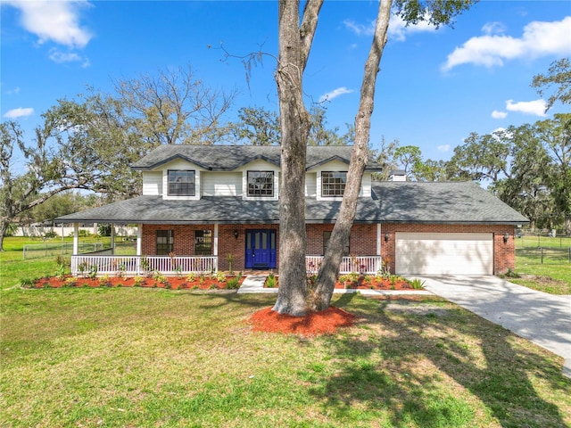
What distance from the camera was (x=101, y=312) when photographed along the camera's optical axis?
27.1 feet

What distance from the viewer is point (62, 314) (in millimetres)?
8078

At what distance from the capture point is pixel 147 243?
48.3 feet

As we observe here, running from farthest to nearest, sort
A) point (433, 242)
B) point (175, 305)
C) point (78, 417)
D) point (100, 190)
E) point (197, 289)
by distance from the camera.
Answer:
point (100, 190), point (433, 242), point (197, 289), point (175, 305), point (78, 417)

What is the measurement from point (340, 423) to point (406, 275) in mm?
11935

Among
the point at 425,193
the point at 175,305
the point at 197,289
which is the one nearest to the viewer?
the point at 175,305

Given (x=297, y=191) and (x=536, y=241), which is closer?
(x=297, y=191)

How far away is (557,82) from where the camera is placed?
753 inches

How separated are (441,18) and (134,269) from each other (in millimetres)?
14901

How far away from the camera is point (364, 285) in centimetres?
1191

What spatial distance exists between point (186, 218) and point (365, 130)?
8717 millimetres

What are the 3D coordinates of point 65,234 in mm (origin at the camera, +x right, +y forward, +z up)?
(-32185, 46375, -3068)

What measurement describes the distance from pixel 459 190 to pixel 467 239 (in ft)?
14.4

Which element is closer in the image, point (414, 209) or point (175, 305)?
point (175, 305)

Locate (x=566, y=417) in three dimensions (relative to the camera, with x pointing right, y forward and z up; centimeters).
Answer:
(337, 379, -244)

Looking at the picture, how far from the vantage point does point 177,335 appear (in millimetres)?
6496

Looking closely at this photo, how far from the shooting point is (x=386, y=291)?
36.2 feet

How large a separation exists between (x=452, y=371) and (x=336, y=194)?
11.4 m

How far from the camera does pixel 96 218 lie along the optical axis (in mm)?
13406

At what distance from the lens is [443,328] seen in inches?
276

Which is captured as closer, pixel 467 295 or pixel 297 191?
pixel 297 191

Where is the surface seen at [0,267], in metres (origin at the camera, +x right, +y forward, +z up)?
(-14.53, 16.16, -2.75)

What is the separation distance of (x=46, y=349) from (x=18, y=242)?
42.0m
